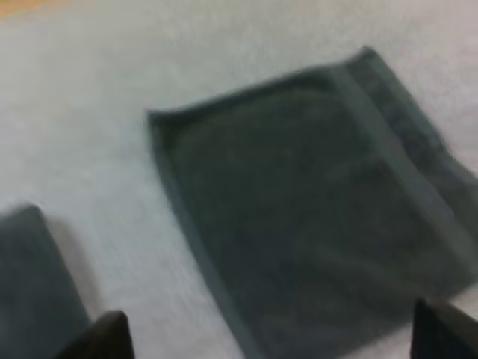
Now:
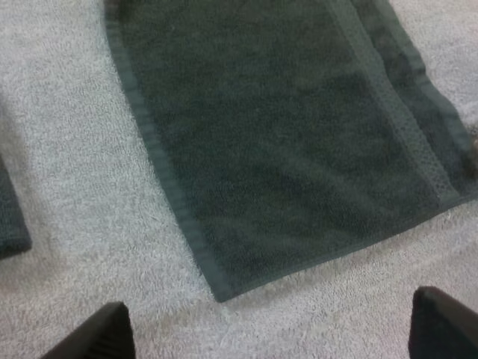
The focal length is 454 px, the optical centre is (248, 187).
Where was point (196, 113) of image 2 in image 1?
[235, 221]
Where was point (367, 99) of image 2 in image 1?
[391, 183]
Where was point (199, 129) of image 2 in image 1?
[240, 235]
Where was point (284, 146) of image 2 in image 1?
[317, 240]
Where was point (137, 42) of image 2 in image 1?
[182, 166]
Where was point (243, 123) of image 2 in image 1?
[278, 224]
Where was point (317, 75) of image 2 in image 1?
[341, 169]
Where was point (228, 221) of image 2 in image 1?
[273, 318]
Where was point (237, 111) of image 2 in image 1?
[272, 213]
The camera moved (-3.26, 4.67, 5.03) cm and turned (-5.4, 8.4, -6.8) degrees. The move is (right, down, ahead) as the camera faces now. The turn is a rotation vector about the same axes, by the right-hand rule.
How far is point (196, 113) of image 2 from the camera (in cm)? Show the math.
In image 1: (235, 221)
Lens distortion: small
With the camera's turn undone = (235, 221) rotated by (5.4, -8.4, 6.8) degrees = (166, 173)
Disparity in y = 173 - 113 = 60 px
Pixels from centre = 173 - 187 = -14 px
Depth = (focal length × move down - pixels from centre × move ahead) / disparity = (454 × 4.67 - (-14) × 5.03) / 60 = (2120.18 - (-70.42)) / 60 = 2190.6 / 60 = 36.5 cm
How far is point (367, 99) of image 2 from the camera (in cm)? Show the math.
In image 1: (391, 183)
Lens distortion: small
With the camera's turn undone = (391, 183) rotated by (5.4, -8.4, 6.8) degrees = (323, 154)
Disparity in y = 154 - 99 = 55 px
Pixels from centre = 154 - 187 = -33 px
Depth = (focal length × move down - pixels from centre × move ahead) / disparity = (454 × 4.67 - (-33) × 5.03) / 55 = (2120.18 - (-165.99)) / 55 = 2286.17 / 55 = 41.6 cm
